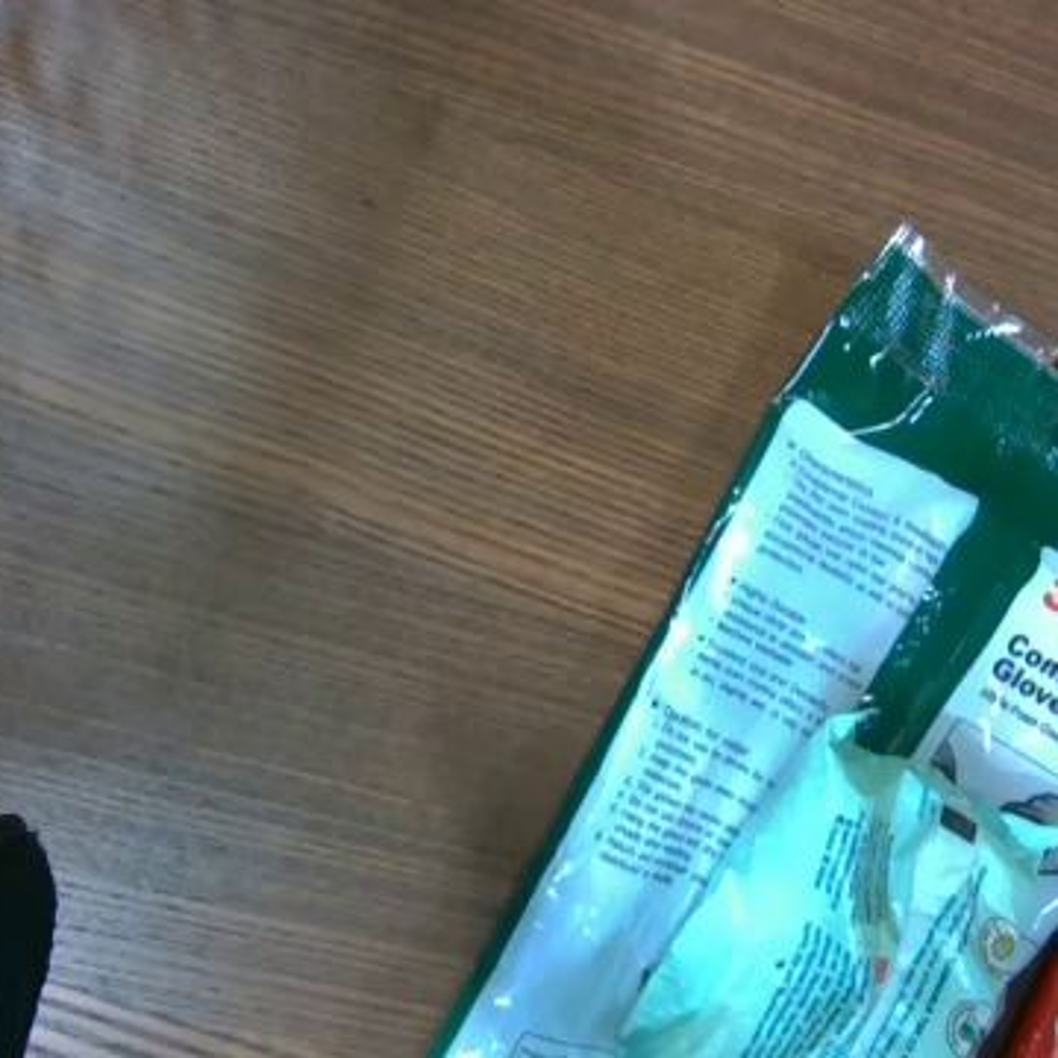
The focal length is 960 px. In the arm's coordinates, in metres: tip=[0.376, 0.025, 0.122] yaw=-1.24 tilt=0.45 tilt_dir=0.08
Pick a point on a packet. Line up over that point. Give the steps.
Packet: pixel (959, 480)
Where the gripper would land: (519, 658)
Error right in the picture ≈ 0.104 m
Error up in the picture ≈ 0.044 m
Picture right, in the arm's axes = (cos(yaw), sin(yaw)) = (cos(-1.24), sin(-1.24)) = (0.325, -0.946)
Picture up, in the arm's axes = (-sin(yaw), cos(yaw)) = (0.946, 0.325)
Move = error right × picture right + error up × picture up = 0.104 × (0.325, -0.946) + 0.044 × (0.946, 0.325) = (0.075, -0.084) m
Goal = tip + move = (0.376, 0.025) + (0.075, -0.084) = (0.451, -0.059) m
Length of the move = √(0.075² + (-0.084)²) = 0.113 m
Already lined up (within 0.02 m)? 0.113 ≥ 0.02, so no
